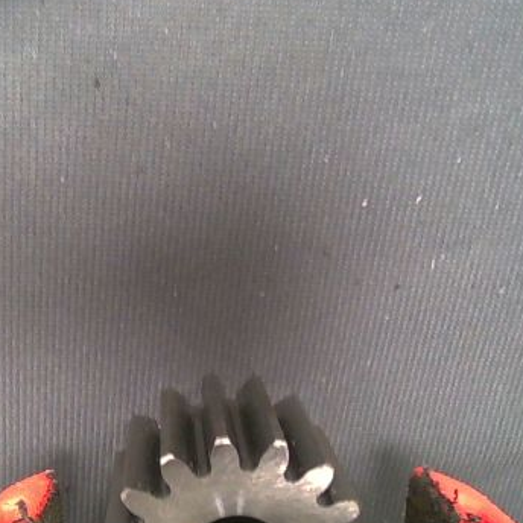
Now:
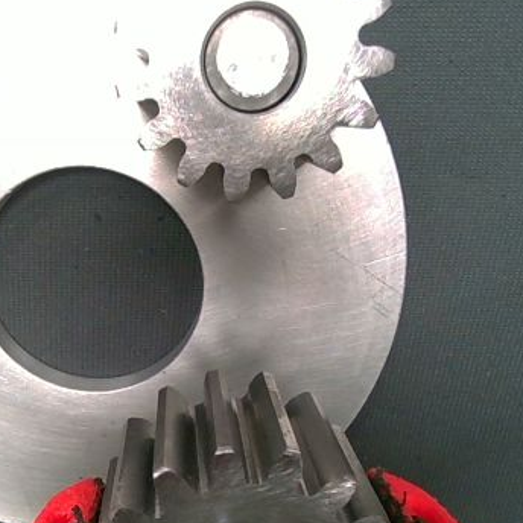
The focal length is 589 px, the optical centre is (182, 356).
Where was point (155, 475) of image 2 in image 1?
on the gripper
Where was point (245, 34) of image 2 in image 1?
out of view
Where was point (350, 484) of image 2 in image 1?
on the gripper
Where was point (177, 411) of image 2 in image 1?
on the gripper
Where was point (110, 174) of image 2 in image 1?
out of view
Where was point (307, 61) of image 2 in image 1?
out of view
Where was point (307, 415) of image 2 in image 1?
on the gripper
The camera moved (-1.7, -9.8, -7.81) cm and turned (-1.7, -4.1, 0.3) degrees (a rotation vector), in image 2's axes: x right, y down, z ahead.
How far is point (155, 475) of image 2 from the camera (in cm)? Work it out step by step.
In image 1: it moves with the camera, so can't triangulate
Depth by eye: about 7.5 cm
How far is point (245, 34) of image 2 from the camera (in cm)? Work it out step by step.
In image 1: out of view, so can't triangulate
Depth by eye: about 8.8 cm
